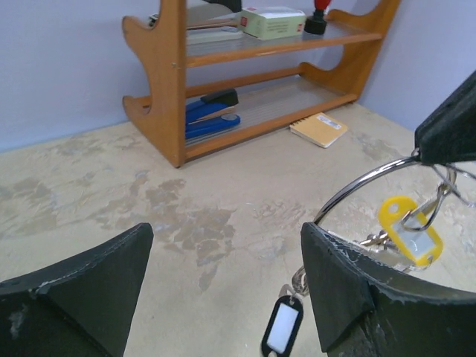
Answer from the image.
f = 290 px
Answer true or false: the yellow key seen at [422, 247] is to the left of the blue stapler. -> false
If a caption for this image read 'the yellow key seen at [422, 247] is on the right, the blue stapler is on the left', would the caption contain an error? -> no
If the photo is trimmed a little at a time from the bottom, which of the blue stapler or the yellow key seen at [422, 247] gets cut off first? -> the yellow key
